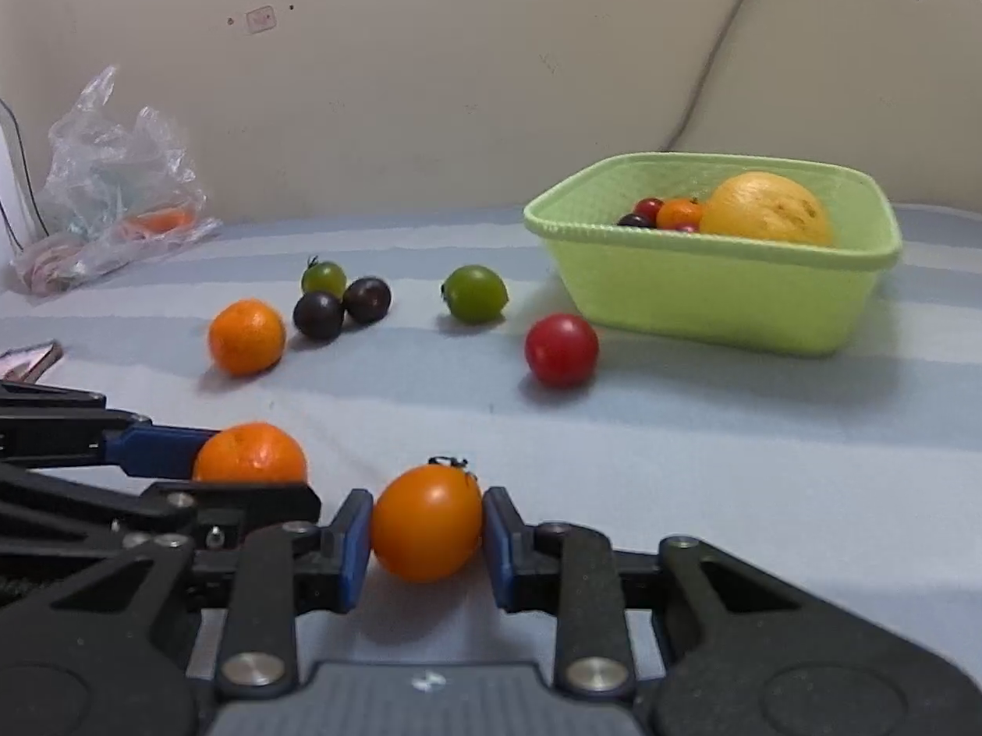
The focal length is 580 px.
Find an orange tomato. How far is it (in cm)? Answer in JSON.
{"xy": [427, 524], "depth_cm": 12.8}
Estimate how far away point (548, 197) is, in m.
0.282
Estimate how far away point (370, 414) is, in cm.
24.1
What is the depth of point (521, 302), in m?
0.301
